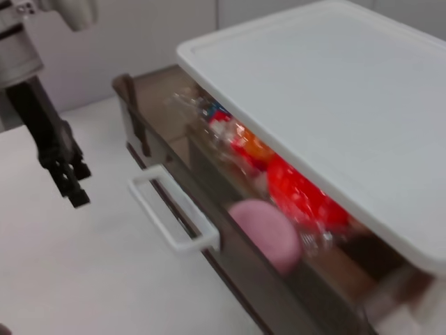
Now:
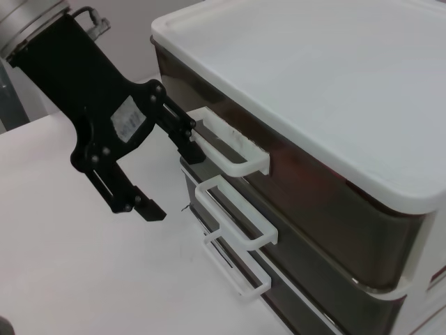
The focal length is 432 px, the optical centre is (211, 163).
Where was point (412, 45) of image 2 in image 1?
[436, 95]
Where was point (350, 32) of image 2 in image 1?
[374, 74]
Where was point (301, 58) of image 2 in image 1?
[327, 100]
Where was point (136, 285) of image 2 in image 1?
[138, 301]
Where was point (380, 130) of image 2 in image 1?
[407, 186]
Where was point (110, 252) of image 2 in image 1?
[113, 264]
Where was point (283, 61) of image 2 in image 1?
[310, 101]
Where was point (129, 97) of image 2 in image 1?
moved
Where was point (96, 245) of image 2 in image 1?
[99, 256]
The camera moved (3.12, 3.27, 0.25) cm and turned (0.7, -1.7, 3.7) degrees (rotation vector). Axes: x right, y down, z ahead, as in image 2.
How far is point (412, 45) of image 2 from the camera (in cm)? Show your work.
In image 1: (436, 95)
Lens distortion: small
Corrected for the turn = (436, 95) rotated by (-0.7, 1.7, -3.7) degrees = (447, 84)
Parallax in y = 84 - 45 = 39 px
Pixels from centre = 84 - 163 = -79 px
Depth = (focal length * move down - pixels from centre * move ahead) / parallax = (432 * 3.27 - (-79) * 0.25) / 39 = (1412.64 - (-19.75)) / 39 = 1432.39 / 39 = 36.7 cm
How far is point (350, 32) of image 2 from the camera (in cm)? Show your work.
In image 1: (374, 74)
Lens distortion: small
Corrected for the turn = (374, 74) rotated by (-0.7, 1.7, -3.7) degrees = (382, 68)
Parallax in y = 68 - 32 = 36 px
Pixels from centre = 68 - 163 = -95 px
Depth = (focal length * move down - pixels from centre * move ahead) / parallax = (432 * 3.27 - (-95) * 0.25) / 36 = (1412.64 - (-23.75)) / 36 = 1436.39 / 36 = 39.9 cm
